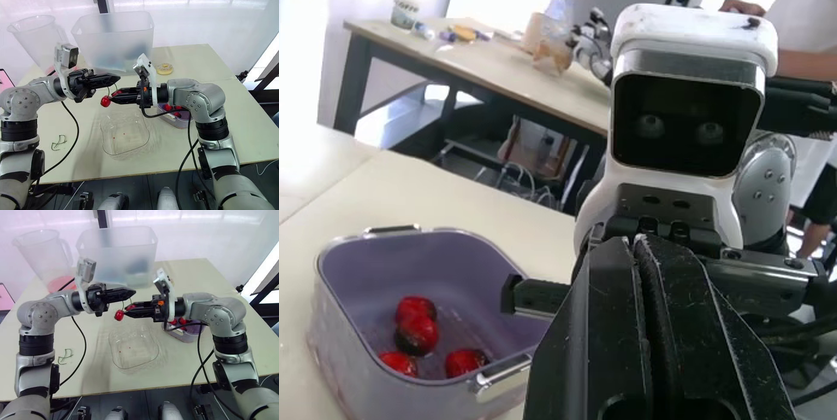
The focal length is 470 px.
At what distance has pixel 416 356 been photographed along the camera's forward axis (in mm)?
357

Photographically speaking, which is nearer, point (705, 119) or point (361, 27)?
point (705, 119)

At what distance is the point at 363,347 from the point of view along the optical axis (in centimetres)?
27.0

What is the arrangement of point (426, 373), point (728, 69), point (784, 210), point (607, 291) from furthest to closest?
point (426, 373)
point (784, 210)
point (728, 69)
point (607, 291)

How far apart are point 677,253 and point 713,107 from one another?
70 mm

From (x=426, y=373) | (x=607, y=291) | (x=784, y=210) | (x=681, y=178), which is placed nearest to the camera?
(x=607, y=291)

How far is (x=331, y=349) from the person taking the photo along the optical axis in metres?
0.302

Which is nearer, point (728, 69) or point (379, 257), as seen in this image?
point (728, 69)

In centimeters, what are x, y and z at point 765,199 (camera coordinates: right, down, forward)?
(12.0, -0.6, 26.7)

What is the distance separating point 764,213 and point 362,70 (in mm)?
1178

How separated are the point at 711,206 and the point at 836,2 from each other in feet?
3.016

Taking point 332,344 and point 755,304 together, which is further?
point 332,344

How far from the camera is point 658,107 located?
13.8 centimetres

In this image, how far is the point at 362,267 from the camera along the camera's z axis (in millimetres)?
373

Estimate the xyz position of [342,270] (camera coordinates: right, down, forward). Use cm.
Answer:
(-15.8, 4.5, 35.7)

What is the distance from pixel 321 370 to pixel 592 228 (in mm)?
252

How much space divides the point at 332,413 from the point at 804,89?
12.71 inches

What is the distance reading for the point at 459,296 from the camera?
425mm

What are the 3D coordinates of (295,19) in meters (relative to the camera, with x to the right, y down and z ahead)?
(-0.614, -0.444, 1.144)

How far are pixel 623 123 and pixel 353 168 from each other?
534 millimetres

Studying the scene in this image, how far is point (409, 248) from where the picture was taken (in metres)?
0.398

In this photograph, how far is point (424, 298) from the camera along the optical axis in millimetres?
392

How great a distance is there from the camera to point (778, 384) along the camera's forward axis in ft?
0.193
